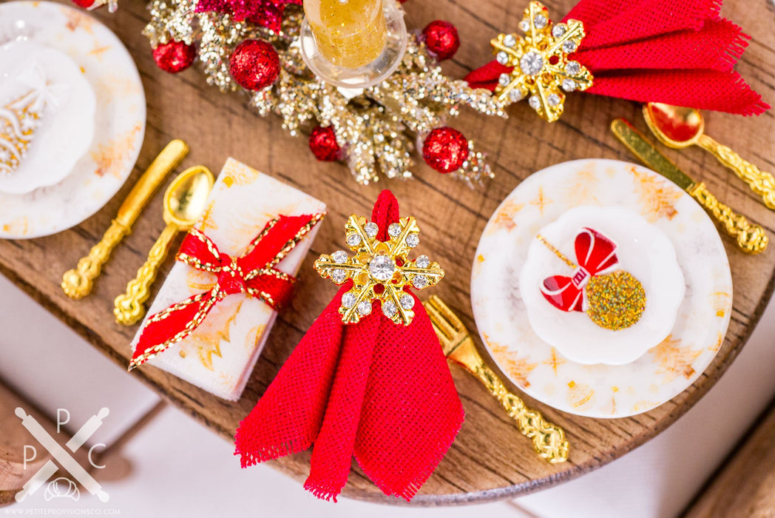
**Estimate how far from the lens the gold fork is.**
About 6.6 centimeters from the camera.

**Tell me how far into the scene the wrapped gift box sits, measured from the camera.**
Approximately 6.5 centimeters.

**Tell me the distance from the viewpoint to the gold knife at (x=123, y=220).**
It's about 6.9 centimeters away.

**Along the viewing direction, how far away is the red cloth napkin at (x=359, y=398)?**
5.7 centimeters from the camera.

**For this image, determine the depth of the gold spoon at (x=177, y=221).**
The camera is 6.9 centimeters from the gold spoon at (x=177, y=221).

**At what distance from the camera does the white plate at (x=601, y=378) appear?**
6.5 centimeters, roughly.

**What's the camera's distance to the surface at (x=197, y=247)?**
6.4 centimeters from the camera.

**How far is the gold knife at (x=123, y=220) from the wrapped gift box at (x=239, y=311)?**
Approximately 1.6 centimeters.

